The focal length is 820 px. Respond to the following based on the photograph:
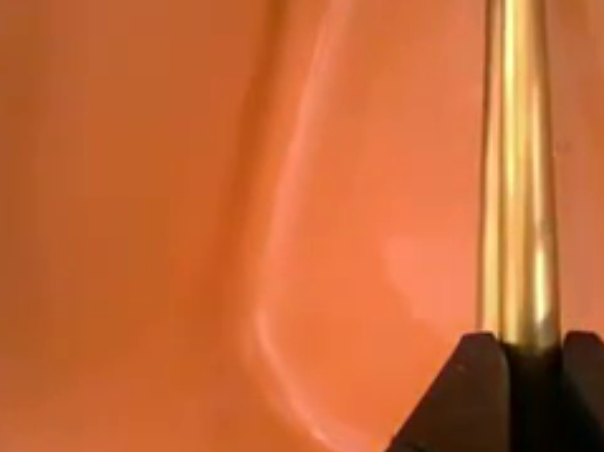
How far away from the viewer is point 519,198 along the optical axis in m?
0.098

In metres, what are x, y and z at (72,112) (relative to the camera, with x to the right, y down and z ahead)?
(-0.039, -0.020, 0.151)

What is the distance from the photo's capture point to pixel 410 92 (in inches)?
6.58

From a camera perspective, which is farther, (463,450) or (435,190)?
(435,190)

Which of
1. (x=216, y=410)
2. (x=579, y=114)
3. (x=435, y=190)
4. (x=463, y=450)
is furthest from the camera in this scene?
(x=216, y=410)

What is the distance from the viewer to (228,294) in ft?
0.657

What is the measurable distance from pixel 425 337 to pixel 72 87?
0.086 m

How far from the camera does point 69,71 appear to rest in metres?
0.148

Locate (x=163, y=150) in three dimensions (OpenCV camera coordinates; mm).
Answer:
(-27, -15, 171)

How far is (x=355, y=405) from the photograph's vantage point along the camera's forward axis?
19.4cm

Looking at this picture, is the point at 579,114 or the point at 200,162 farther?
the point at 200,162

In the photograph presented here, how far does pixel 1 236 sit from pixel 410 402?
0.090m

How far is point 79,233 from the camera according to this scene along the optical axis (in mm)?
164

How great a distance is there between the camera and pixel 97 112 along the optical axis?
15.5 centimetres

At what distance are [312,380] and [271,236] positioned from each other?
0.036 meters

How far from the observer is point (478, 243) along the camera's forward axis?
165mm

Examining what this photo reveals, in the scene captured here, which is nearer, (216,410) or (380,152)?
(380,152)

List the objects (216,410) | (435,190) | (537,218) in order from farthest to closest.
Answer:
(216,410) > (435,190) > (537,218)

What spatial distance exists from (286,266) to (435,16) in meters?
0.069

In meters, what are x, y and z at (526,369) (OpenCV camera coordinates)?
(0.026, 0.017, 0.092)

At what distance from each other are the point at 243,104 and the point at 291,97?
10 millimetres

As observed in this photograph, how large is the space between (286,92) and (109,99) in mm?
41

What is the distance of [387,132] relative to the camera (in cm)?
17.3
